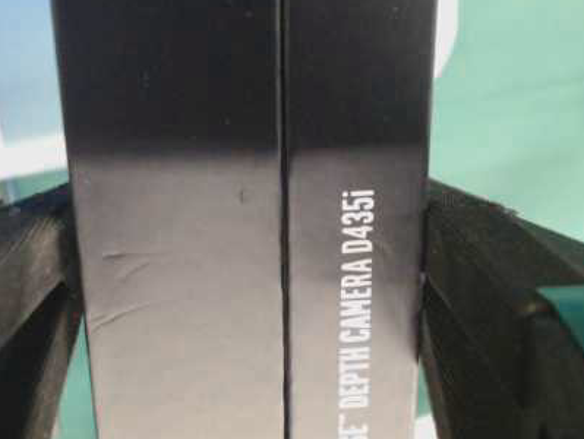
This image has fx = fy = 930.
### Distance of the spot at pixel (x=542, y=6) from camera < 9 inches? Format: JSON
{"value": false}

### depth from camera for the spot at pixel (x=27, y=319)
Give it in inches. Format: JSON
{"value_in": 5.6}

### How distant is the spot at pixel (x=136, y=69) from the spot at pixel (x=27, y=319) in inches? Format: JSON
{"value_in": 1.7}

### The spot at pixel (x=136, y=69) — depth in inches? Format: JSON
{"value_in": 5.2}

### Estimate depth: the spot at pixel (x=360, y=174). Give it in inches. Format: JSON
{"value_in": 5.6}

